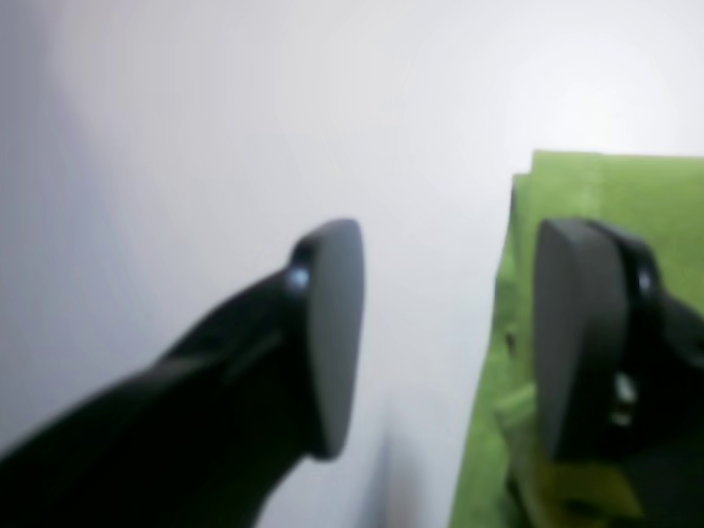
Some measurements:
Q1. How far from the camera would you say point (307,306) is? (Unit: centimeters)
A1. It's about 8.8 cm away.

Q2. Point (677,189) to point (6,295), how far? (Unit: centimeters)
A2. Looks like 24.9 cm.

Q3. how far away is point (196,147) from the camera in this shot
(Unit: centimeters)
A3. Estimated at 23.0 cm.

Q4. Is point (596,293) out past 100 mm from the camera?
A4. No

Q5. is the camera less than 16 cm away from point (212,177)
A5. No

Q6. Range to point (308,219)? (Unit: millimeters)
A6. The camera is 198 mm from point (308,219).

